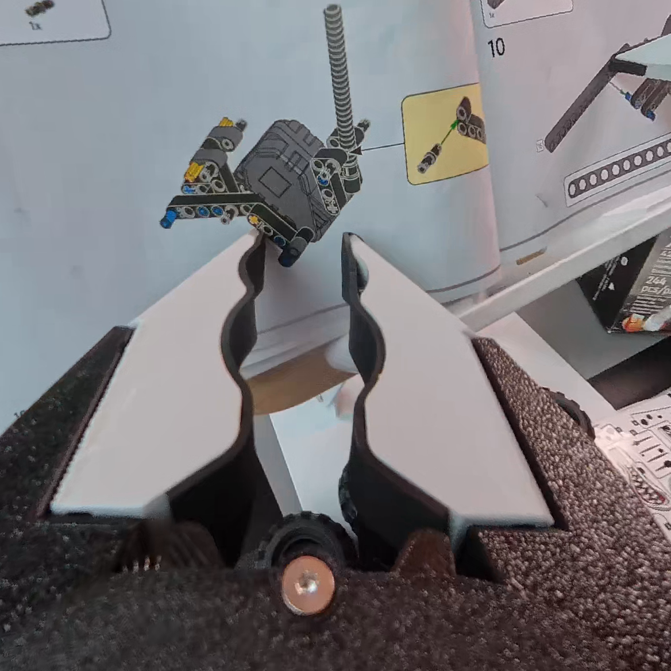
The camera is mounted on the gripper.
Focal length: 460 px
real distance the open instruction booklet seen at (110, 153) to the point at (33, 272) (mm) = 39
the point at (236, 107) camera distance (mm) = 128
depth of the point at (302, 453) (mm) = 323
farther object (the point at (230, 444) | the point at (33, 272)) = point at (33, 272)
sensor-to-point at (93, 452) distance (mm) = 70
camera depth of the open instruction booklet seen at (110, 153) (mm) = 119
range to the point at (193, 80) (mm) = 122
